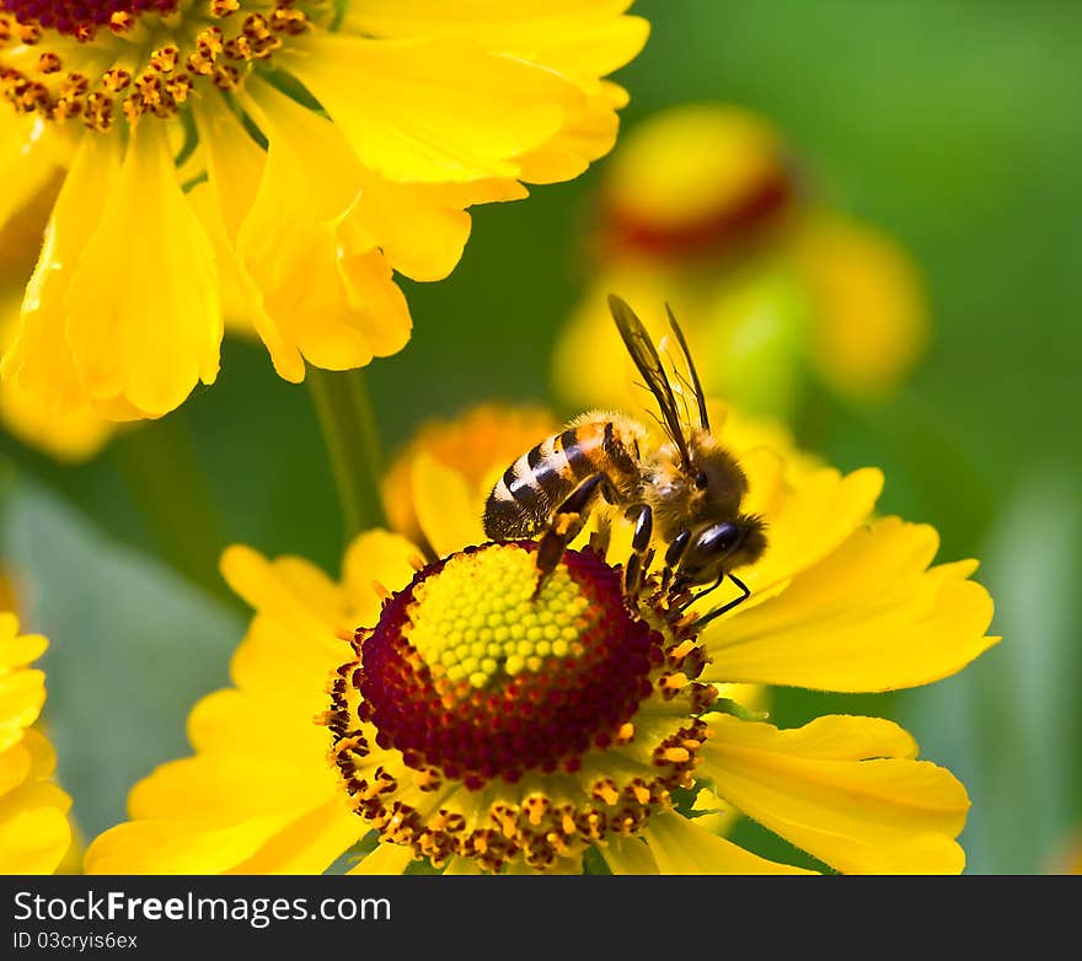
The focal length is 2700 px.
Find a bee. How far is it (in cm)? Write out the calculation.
Location: (636, 486)
Endpoints: (525, 454), (764, 525)
Size in pixels = sqrt((764 - 525)^2 + (525 - 454)^2) = 249 px
True size: about 1.2 cm
Distance from the camera = focal length * true size / size in pixels = 2700 * 1.2 / 249 = 13.0 cm
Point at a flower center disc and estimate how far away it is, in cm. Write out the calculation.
Location: (504, 665)
Endpoints: (362, 692), (659, 635)
Size in pixels = sqrt((659 - 362)^2 + (692 - 635)^2) = 302 px
True size: about 1.3 cm
Distance from the camera = focal length * true size / size in pixels = 2700 * 1.3 / 302 = 11.6 cm
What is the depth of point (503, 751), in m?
0.114
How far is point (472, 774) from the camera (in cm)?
11.5
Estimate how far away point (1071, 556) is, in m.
0.162
